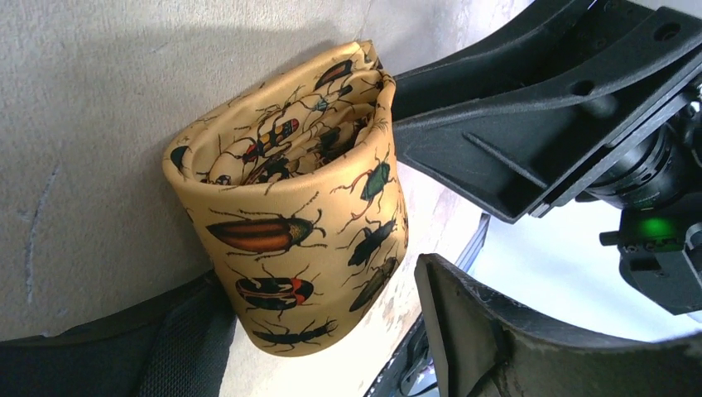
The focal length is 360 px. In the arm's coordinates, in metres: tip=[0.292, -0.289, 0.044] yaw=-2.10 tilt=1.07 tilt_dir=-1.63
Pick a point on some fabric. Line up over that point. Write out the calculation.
Fabric: pixel (281, 163)
Going straight down, the gripper lands at: (273, 238)
Offset right in the image ≈ -0.010 m (measured in the arm's xy plane; from this camera angle, the point appears right of the landing spot)
Offset up in the image ≈ 0.043 m
Image right, in the arm's axes = (cos(yaw), sin(yaw)) = (cos(-2.10), sin(-2.10)) = (-0.505, -0.863)
Image up, in the arm's axes = (-sin(yaw), cos(yaw)) = (0.863, -0.505)
Move = offset right × image right + offset up × image up = -0.010 × (-0.505, -0.863) + 0.043 × (0.863, -0.505) = (0.042, -0.013) m
Goal = tip + move = (0.292, -0.289) + (0.042, -0.013) = (0.334, -0.302) m
Length of the move = √(0.042² + (-0.013)²) = 0.044 m
Already lined up (within 0.02 m)? 0.044 ≥ 0.02, so no
